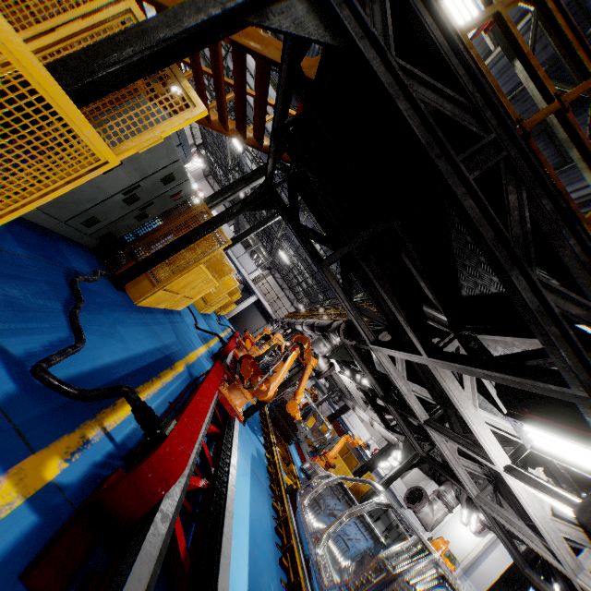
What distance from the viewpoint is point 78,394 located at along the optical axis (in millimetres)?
2301

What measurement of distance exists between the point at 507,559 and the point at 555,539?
26583 mm

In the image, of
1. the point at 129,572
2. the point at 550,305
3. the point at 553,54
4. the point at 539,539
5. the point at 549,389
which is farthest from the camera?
the point at 553,54

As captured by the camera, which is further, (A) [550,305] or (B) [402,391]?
(B) [402,391]

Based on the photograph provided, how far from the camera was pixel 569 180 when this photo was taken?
662 cm

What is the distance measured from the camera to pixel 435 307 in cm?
482

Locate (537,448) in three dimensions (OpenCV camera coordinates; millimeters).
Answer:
(3339, 2105, 4070)

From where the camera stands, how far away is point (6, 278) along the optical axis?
276 cm

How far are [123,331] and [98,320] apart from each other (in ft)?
1.86

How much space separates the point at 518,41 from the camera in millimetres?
2621

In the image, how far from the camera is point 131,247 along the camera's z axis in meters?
5.84

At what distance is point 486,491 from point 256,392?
17.9 ft

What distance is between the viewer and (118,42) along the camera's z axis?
1898 mm

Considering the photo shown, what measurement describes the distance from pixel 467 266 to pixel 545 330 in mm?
1572

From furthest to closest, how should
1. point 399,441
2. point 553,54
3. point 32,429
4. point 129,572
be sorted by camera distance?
point 399,441
point 553,54
point 32,429
point 129,572

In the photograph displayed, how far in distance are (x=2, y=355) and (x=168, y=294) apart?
461 centimetres

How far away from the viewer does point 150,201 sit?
5.28 metres

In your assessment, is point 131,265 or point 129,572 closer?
point 129,572

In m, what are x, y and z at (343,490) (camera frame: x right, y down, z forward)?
(0.88, 3.61, 5.46)

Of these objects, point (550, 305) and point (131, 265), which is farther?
point (131, 265)

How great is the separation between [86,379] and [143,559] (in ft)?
6.08

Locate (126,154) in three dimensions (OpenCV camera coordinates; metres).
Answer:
(-1.23, -1.02, 2.14)

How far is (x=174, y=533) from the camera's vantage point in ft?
7.84
